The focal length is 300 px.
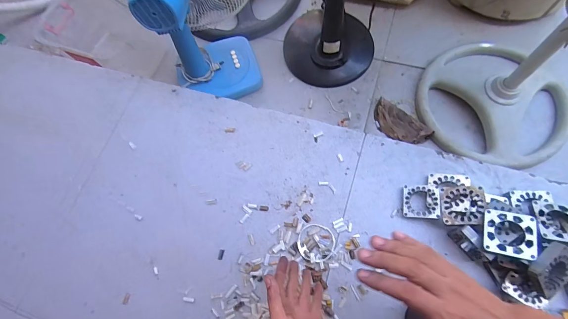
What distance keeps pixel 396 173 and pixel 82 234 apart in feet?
2.32

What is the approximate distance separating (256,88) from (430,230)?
648 mm

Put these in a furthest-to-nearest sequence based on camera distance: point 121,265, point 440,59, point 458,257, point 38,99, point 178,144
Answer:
point 440,59 → point 38,99 → point 178,144 → point 121,265 → point 458,257

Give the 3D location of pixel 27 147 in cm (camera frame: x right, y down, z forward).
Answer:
(-63.6, -2.9, 74.8)

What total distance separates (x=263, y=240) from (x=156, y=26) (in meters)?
0.52

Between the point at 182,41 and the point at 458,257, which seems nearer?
the point at 458,257

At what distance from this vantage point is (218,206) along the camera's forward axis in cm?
66.7

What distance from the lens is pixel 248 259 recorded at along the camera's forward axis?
2.040ft

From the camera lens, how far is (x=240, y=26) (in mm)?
1054

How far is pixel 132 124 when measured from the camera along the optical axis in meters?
0.76

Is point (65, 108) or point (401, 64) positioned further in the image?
point (401, 64)

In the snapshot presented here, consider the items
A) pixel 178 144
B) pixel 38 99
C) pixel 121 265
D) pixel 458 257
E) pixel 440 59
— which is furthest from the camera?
pixel 440 59

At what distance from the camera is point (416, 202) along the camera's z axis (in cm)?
61.4

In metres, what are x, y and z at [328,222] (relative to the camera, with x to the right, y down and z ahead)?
(0.094, 0.133, 0.631)

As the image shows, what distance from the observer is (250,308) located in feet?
1.93

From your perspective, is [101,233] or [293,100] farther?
[293,100]

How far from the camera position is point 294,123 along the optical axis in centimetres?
71.9

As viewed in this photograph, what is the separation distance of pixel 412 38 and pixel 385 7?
6.35 inches

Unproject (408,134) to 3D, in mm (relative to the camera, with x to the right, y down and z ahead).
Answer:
(362, -72, 874)

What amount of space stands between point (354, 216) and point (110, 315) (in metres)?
0.54

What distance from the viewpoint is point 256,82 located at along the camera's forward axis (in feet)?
3.19

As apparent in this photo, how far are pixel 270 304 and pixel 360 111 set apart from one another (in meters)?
0.67

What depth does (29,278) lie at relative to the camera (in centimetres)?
65.2
